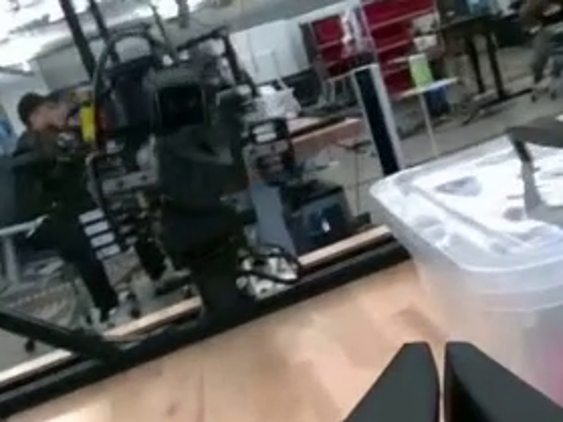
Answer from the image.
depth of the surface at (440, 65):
484.4 cm
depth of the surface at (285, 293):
74.8 cm
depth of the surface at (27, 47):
462.3 cm
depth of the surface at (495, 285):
24.3 cm
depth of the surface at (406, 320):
58.9 cm
